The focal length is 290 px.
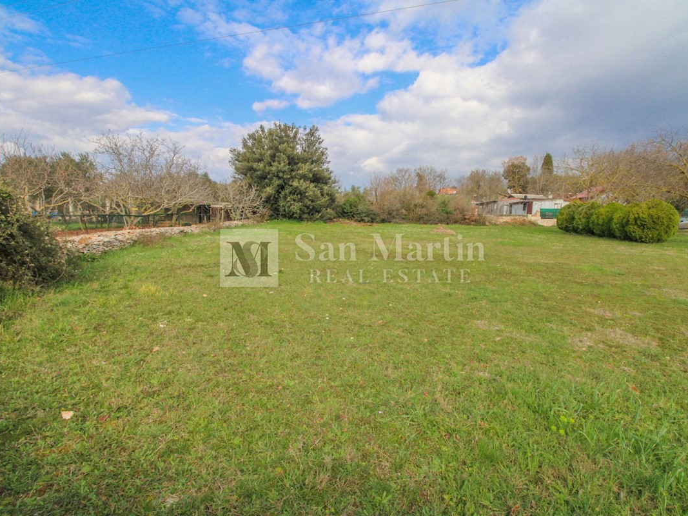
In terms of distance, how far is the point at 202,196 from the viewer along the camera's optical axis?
16800mm

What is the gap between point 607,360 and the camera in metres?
2.80

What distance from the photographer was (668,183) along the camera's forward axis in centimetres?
1335

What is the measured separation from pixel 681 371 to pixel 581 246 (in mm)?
11036

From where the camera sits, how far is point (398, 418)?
202 centimetres

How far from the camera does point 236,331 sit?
3426mm

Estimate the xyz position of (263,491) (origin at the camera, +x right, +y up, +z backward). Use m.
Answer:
(-0.41, -1.20, -1.52)

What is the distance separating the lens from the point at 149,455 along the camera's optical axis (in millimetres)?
1733

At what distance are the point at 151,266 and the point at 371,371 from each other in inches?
224

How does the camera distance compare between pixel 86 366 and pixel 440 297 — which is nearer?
pixel 86 366

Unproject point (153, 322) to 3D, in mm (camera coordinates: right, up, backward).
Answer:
(-2238, -764, -3525)

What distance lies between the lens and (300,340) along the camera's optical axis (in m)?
3.25

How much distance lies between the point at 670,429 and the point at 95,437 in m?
3.65

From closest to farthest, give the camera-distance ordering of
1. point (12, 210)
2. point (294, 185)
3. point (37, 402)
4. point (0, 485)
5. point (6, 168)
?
point (0, 485) → point (37, 402) → point (12, 210) → point (6, 168) → point (294, 185)

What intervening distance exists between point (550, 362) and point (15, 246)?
6387mm

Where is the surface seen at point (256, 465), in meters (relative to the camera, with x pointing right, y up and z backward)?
(-0.49, -1.17, -1.67)

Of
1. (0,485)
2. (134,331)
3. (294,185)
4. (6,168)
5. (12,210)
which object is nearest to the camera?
(0,485)

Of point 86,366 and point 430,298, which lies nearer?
point 86,366

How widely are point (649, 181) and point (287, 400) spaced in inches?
837

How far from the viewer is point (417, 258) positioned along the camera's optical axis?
8589mm

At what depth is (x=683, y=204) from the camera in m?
19.2

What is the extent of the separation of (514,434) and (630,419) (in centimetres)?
84
